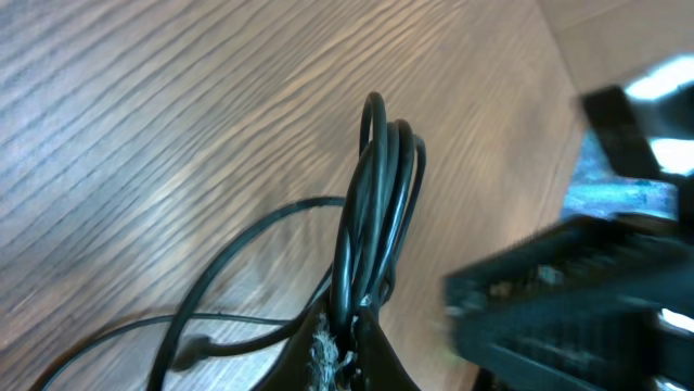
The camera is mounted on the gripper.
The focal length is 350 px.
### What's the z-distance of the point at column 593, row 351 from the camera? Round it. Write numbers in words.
Twelve centimetres

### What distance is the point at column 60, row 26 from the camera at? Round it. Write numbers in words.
Nineteen centimetres

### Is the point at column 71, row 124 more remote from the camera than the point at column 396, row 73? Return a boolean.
False

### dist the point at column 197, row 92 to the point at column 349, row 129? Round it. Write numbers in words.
Thirteen centimetres

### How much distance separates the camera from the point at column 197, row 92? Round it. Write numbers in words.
Twenty-three centimetres

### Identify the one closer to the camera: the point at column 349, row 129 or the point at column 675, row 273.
The point at column 675, row 273

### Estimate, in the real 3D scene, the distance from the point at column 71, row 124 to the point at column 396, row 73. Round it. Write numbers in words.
Twenty-seven centimetres

